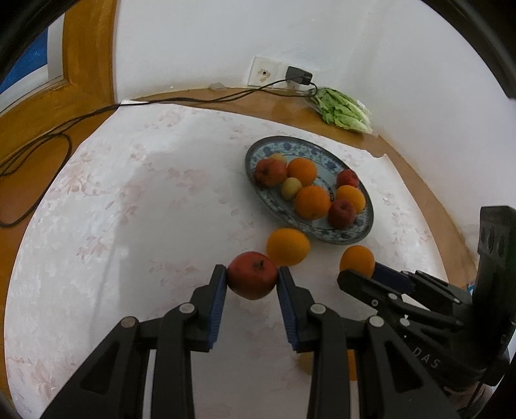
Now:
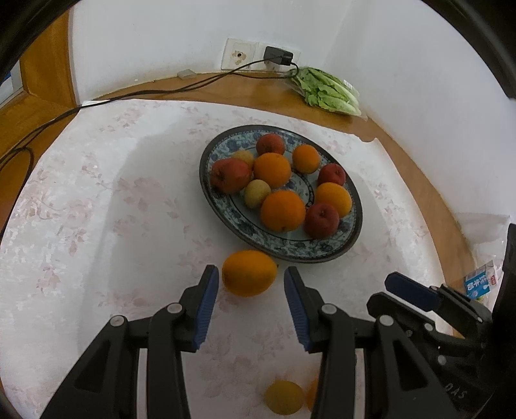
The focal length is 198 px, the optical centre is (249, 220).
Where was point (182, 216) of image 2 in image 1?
[230, 202]
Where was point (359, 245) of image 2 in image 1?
[372, 239]
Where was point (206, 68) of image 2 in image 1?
[235, 82]
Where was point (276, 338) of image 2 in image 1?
hidden
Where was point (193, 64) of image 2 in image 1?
[224, 78]
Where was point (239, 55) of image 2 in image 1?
[264, 73]
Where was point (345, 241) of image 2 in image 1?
[360, 232]
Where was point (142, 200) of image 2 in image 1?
[193, 187]
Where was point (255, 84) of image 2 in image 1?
[279, 101]
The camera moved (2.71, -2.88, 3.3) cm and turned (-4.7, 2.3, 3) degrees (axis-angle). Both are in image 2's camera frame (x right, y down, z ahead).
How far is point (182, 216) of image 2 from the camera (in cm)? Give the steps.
In image 1: (230, 202)
Lens distortion: small
Corrected for the turn = (230, 202) rotated by (4.7, -2.3, -3) degrees = (220, 187)
Parallax in x = 220 - 182 = 38 px
Pixels from centre = 220 - 249 = -29 px
Depth = (focal length * move right - pixels from centre * move ahead) / parallax = (198 * 2.71 - (-29) * 3.3) / 38 = (536.58 - (-95.7)) / 38 = 632.28 / 38 = 16.6 cm
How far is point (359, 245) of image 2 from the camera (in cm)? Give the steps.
In image 1: (372, 239)
Lens distortion: too large to triangulate
Depth by eye: about 19.1 cm
